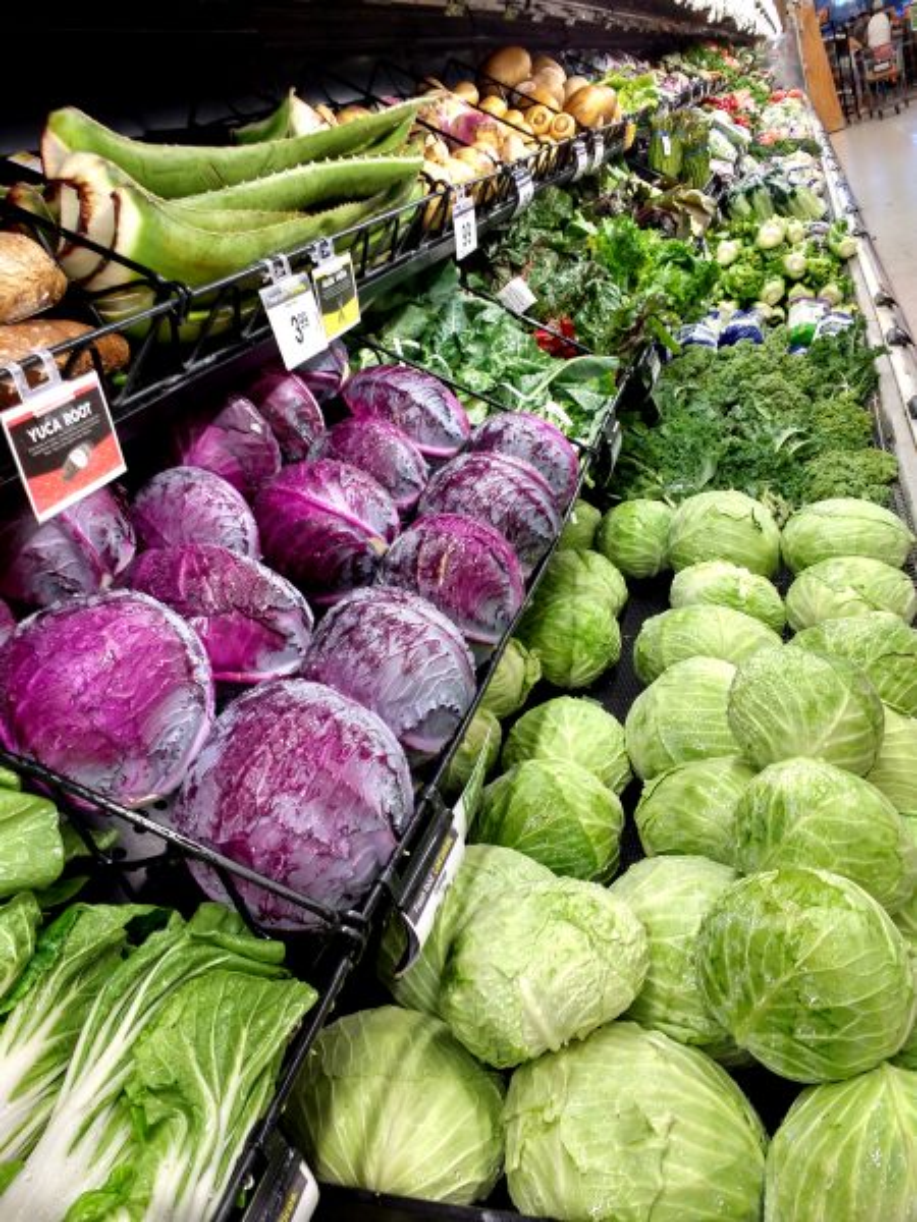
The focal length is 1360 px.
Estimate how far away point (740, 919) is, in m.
1.062
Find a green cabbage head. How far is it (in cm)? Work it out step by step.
Pixel: (398, 1108)
Opposite edges: (306, 1062), (502, 1161)
Size in the image = sqrt((502 - 306)**2 + (1161 - 1062)**2) = 220 px
Actual size ~ 17.3 cm
Distance = focal length * actual size / size in the image = 1360 * 17.3 / 220 = 106.9 cm
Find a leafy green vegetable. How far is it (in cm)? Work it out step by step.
Pixel: (198, 1092)
Opposite edges: (131, 1214), (259, 980)
Size in the image = sqrt((259 - 131)**2 + (1214 - 980)**2) = 267 px
Actual size ~ 16.6 cm
Distance = focal length * actual size / size in the image = 1360 * 16.6 / 267 = 84.6 cm
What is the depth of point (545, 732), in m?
1.518
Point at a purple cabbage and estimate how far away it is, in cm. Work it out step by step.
Pixel: (298, 797)
Opposite edges: (290, 927), (304, 681)
Size in the image = sqrt((304 - 290)**2 + (927 - 681)**2) = 246 px
Actual size ~ 17.5 cm
Distance = focal length * actual size / size in the image = 1360 * 17.5 / 246 = 96.7 cm
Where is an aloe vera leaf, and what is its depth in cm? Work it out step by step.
Pixel: (208, 159)
Opposite edges: (41, 155), (412, 119)
Size in the image = sqrt((412 - 41)**2 + (155 - 119)**2) = 373 px
Actual size ~ 35.2 cm
Distance = focal length * actual size / size in the image = 1360 * 35.2 / 373 = 128.3 cm
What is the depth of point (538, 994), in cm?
106.4
